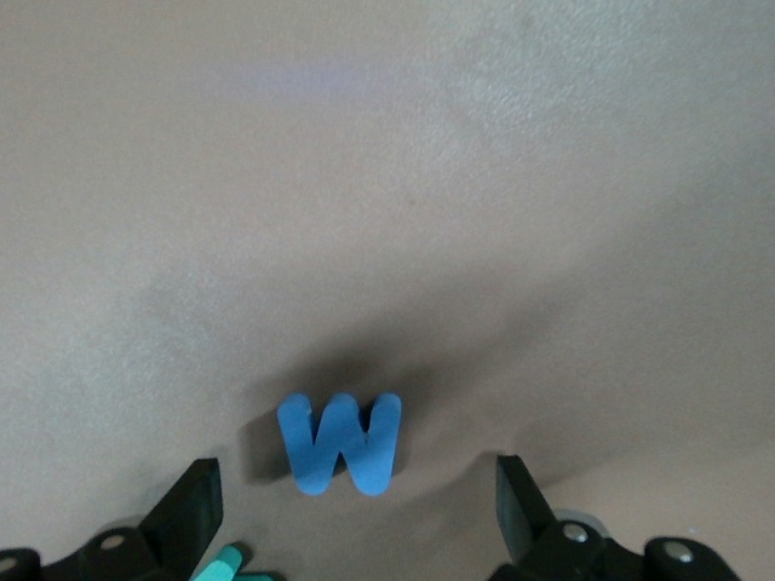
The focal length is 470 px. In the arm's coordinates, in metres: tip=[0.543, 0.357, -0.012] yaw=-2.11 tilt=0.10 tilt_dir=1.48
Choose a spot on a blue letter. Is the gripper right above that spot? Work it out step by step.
Blue letter: pixel (313, 453)
Spot straight below the gripper: (359, 462)
Error right in the image: about -0.012 m
Error up in the image: about 0.013 m
Image right, in the arm's axes = (cos(yaw), sin(yaw)) = (cos(-2.11), sin(-2.11)) = (-0.513, -0.858)
Image up, in the arm's axes = (-sin(yaw), cos(yaw)) = (0.858, -0.513)
Move = error right * image right + error up * image up = -0.012 * (-0.513, -0.858) + 0.013 * (0.858, -0.513) = (0.017, 0.004) m
New position = tip + move = (0.543, 0.357) + (0.017, 0.004) = (0.560, 0.361) m
Distance to move = sqrt(0.017^2 + 0.004^2) = 0.017 m
Lined up (within 0.02 m)? 0.017 < 0.02, so yes
